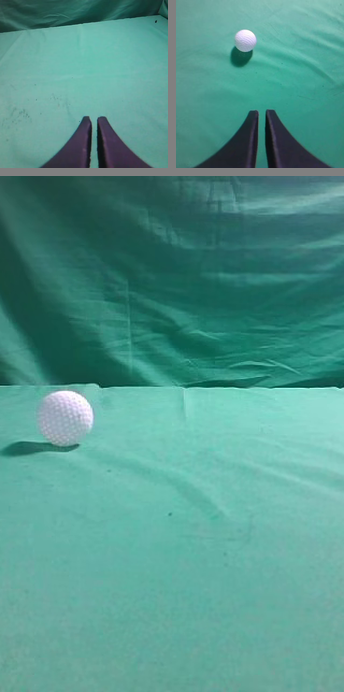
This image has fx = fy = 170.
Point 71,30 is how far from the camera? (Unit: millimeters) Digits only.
645
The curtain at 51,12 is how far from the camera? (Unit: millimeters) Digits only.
704
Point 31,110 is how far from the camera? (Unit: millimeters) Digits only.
341
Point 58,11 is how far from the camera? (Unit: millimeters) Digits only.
699
